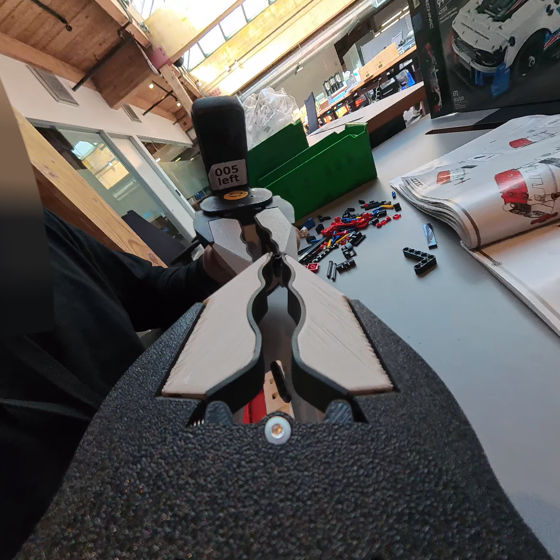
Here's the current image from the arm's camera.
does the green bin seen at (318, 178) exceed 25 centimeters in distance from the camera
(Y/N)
Y

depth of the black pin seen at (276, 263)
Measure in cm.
14.1 centimeters

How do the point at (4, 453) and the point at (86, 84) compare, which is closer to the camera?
The point at (4, 453)

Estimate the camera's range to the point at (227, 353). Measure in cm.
7.4 centimeters

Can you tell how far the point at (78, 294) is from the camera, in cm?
28.4 centimeters

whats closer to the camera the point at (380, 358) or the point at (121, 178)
The point at (380, 358)

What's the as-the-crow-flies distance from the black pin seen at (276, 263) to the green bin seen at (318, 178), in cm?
41.6 centimeters

